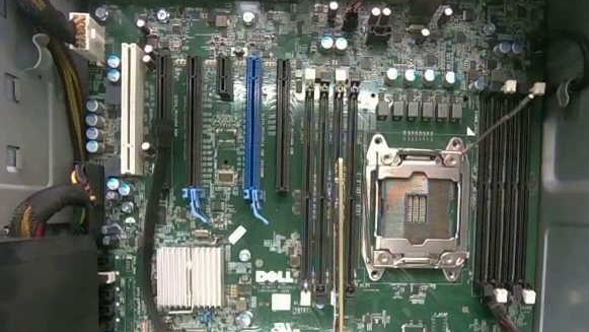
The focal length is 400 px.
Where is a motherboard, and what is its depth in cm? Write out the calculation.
Pixel: (325, 211)
Endpoints: (107, 196), (537, 194)
Apparent span = √((537 − 107)² + (196 − 194)²) = 430 px
Actual span ≈ 30.5 cm
Distance from the camera = focal length × actual span / apparent span = 400 × 30.5 / 430 = 28.4 cm
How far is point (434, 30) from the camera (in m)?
0.283
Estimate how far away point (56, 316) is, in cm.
21.6
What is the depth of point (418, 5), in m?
0.270
